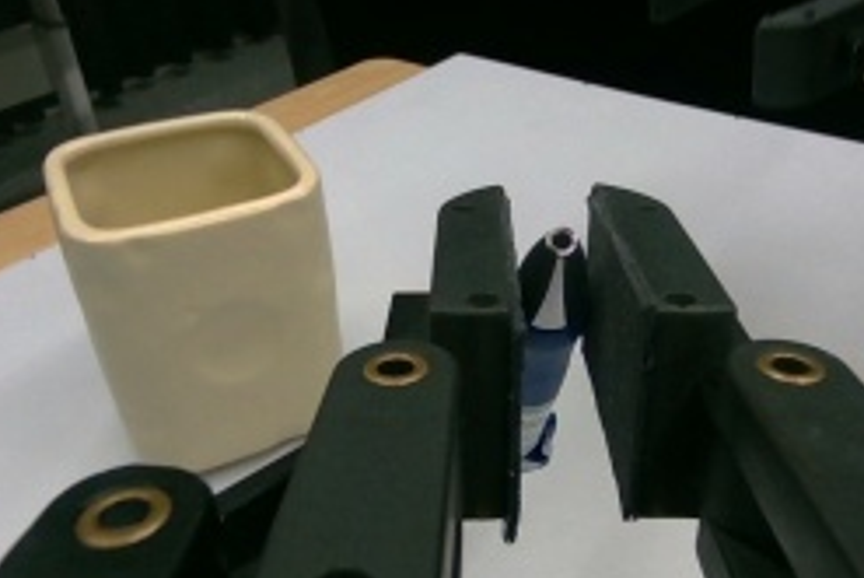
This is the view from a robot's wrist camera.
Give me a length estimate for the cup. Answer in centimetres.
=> around 12.7 cm
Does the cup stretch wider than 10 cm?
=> No.
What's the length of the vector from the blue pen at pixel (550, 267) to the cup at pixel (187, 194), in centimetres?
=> Looks like 24.6 cm.
